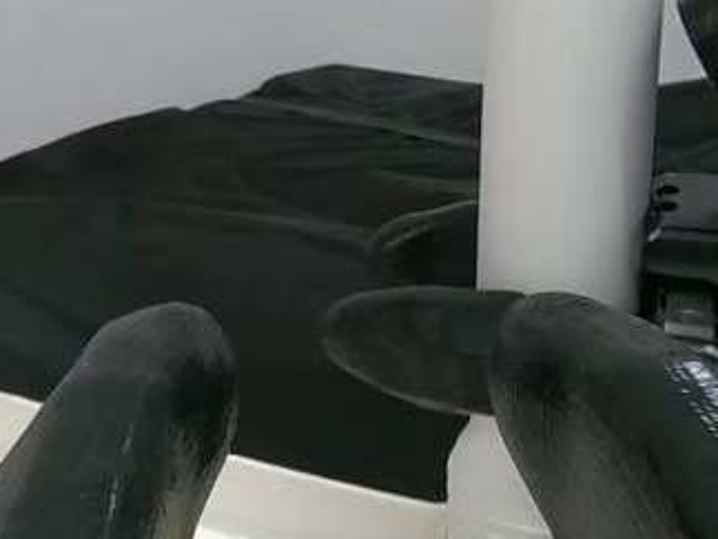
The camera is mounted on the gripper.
**Question:** The point at (65, 435) closer than 32 millimetres to the lens?
A: Yes
B: No
**Answer:** B

**Question:** Between the point at (45, 458) and the point at (481, 220), how far is it?
A: 63 millimetres
B: 135 millimetres
C: 291 millimetres
**Answer:** B

**Question:** Estimate the distance between the camera and the point at (508, 324).
A: 101 millimetres
B: 158 millimetres
**Answer:** A

**Question:** What's the length of the vector from the point at (508, 324) to the point at (65, 435)?
A: 51 millimetres
B: 30 millimetres
**Answer:** A

**Question:** What's the camera-distance offset of the point at (501, 1) beyond the point at (45, 458)?
A: 108 millimetres
B: 271 millimetres
C: 428 millimetres
D: 171 millimetres
**Answer:** A

**Question:** Find the distance between the point at (493, 216) and the camera.
A: 48 millimetres
B: 187 millimetres
C: 95 millimetres
D: 25 millimetres
**Answer:** B

**Question:** Please report the distance between the lens and the point at (696, 287).
A: 375 millimetres
B: 181 millimetres
**Answer:** B

